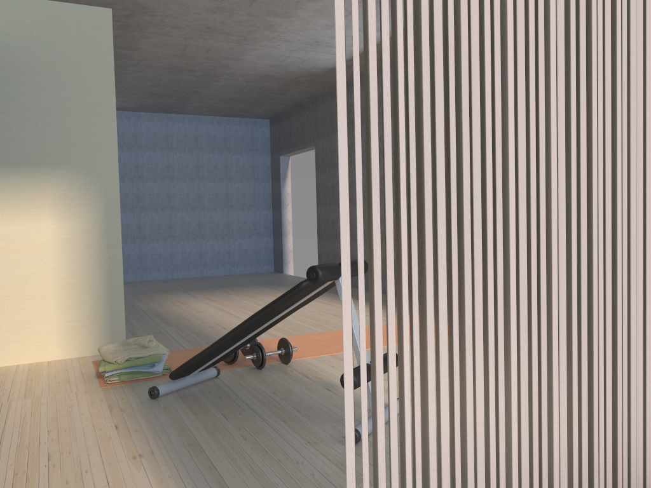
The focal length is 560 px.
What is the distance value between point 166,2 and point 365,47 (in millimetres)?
4214

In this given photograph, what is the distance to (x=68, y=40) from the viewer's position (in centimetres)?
397

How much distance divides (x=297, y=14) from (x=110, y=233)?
2.52 meters

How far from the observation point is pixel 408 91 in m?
1.04

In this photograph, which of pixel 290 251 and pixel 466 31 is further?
pixel 290 251

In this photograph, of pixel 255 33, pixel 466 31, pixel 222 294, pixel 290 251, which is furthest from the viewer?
pixel 290 251

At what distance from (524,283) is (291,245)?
886cm

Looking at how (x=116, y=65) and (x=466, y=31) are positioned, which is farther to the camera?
(x=116, y=65)

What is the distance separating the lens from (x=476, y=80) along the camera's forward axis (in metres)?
1.10

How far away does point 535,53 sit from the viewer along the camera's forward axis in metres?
1.19

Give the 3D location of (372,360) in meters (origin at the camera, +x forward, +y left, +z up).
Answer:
(1.06, -0.09, -0.22)

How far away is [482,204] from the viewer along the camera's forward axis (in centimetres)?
115

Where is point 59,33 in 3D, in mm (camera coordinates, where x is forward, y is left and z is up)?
(3944, 1861, 1470)

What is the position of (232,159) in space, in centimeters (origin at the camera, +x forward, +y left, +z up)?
(993, 163, 149)

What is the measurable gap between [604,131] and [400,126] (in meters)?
0.56

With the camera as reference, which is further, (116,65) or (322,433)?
(116,65)

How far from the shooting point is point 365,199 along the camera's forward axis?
726 centimetres

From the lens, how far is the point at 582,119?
124cm

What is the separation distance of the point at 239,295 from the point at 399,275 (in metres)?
6.23

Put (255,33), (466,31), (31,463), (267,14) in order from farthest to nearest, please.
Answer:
(255,33) → (267,14) → (31,463) → (466,31)

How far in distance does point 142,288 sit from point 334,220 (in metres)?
2.96

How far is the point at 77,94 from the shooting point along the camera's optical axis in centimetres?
401

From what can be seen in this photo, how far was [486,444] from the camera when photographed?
1173 millimetres
